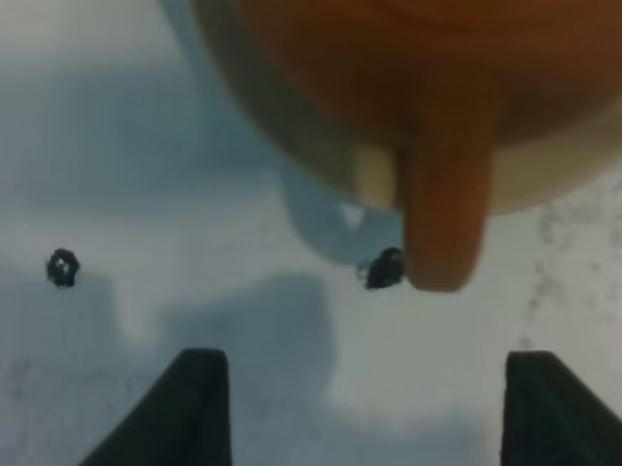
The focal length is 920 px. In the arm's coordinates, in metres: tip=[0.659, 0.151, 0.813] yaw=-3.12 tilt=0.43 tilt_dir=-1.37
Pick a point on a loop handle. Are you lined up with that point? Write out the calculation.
Loop handle: pixel (445, 203)
Where the gripper would land: (389, 312)
Error right in the image ≈ 0.011 m
Error up in the image ≈ 0.024 m
Image right, in the arm's axes = (cos(yaw), sin(yaw)) = (cos(-3.12), sin(-3.12)) = (-1.000, -0.022)
Image up, in the arm's axes = (-sin(yaw), cos(yaw)) = (0.022, -1.000)
Move = error right × image right + error up × image up = 0.011 × (-1.000, -0.022) + 0.024 × (0.022, -1.000) = (-0.010, -0.024) m
New position = tip + move = (0.659, 0.151) + (-0.010, -0.024) = (0.649, 0.127) m
Distance to move = √((-0.010)² + (-0.024)²) = 0.026 m
Lined up (within 0.02 m)? 0.026 ≥ 0.02, so no
